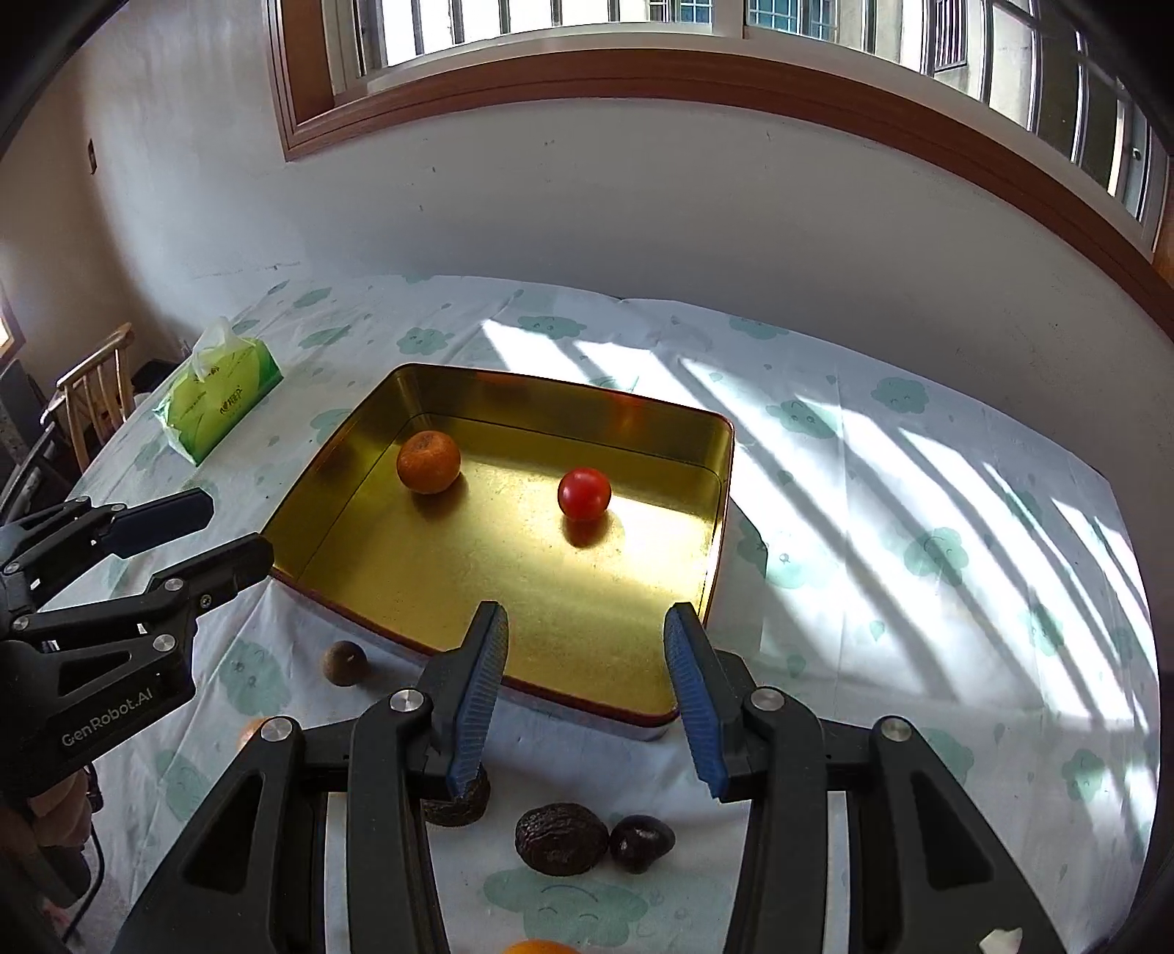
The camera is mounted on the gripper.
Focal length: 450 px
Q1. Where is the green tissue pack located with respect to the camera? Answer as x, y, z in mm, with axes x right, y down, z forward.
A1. (-352, -124, 333)

